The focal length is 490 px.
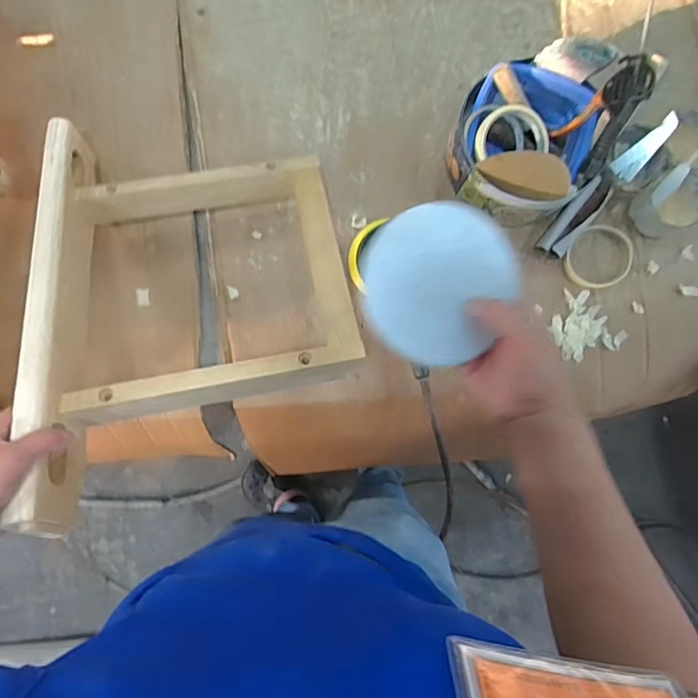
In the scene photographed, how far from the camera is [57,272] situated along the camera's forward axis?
1.676 feet

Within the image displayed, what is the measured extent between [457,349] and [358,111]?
1.519 feet

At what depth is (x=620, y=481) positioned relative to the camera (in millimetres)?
1364

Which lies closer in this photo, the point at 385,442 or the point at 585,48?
the point at 585,48

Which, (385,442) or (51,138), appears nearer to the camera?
(51,138)

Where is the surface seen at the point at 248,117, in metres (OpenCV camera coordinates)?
(-0.140, -0.322, 0.686)

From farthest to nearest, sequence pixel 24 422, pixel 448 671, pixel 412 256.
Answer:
pixel 24 422
pixel 412 256
pixel 448 671

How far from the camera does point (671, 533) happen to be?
4.295 feet

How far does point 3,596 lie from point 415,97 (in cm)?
149.7

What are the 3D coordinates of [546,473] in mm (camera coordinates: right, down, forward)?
(147, 93, 366)

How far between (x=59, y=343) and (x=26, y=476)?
13.8cm

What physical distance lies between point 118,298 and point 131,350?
71mm

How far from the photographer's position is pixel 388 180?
2.240ft

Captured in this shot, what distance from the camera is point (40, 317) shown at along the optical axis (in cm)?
47.9

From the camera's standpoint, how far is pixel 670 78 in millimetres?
708

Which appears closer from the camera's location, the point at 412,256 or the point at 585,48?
the point at 412,256

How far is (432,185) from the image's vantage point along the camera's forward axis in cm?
68.2

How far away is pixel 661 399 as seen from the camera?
794mm

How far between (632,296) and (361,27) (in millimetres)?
534

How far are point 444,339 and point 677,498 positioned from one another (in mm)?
1273

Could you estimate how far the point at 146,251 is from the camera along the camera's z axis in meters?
0.66

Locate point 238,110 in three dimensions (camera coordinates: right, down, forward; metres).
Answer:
(-0.153, -0.332, 0.684)

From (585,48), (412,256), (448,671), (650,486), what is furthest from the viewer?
(650,486)
